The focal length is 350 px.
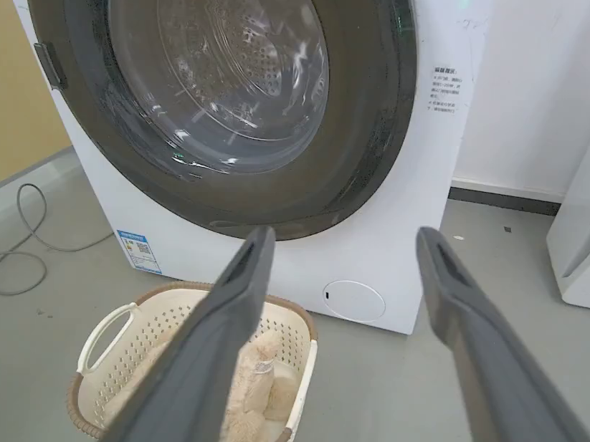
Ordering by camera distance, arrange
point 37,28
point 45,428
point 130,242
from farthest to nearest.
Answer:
point 130,242, point 45,428, point 37,28

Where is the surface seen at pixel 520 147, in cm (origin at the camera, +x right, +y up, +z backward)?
(56.7, 18.7, -82.1)

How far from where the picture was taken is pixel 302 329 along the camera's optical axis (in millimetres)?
531

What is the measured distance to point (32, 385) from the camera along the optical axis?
2.150 feet

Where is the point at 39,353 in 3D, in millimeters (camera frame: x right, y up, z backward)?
(-477, -248, -707)

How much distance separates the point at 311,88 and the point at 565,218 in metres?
0.635

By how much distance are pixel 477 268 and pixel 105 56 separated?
80.2 centimetres

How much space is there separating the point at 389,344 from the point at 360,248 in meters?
0.234

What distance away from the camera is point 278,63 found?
17.96 inches

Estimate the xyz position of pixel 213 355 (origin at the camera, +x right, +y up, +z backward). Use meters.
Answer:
(-0.016, -0.027, -0.073)

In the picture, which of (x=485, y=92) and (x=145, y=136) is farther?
(x=485, y=92)

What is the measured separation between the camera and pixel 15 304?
31.78 inches

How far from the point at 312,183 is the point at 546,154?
70.8 centimetres

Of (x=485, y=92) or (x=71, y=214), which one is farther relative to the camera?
(x=71, y=214)

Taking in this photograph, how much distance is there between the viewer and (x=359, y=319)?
0.645 metres

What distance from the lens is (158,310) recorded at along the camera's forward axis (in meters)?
0.604

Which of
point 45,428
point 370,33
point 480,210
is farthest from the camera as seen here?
point 480,210

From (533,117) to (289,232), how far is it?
683mm

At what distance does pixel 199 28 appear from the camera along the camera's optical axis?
18.38 inches

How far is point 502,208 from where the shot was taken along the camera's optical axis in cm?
93.9

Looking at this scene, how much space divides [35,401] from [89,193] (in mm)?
660

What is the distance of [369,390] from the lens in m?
0.586

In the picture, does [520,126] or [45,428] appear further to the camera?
[520,126]
